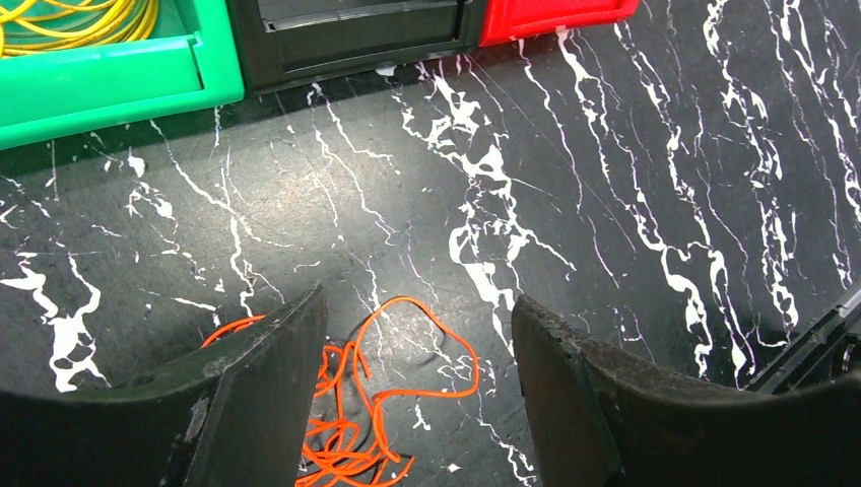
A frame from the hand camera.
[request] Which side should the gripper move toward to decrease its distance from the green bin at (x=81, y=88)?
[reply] left
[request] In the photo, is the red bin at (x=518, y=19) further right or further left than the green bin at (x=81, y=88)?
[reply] right
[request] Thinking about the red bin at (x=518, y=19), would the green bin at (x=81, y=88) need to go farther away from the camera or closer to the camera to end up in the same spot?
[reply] farther
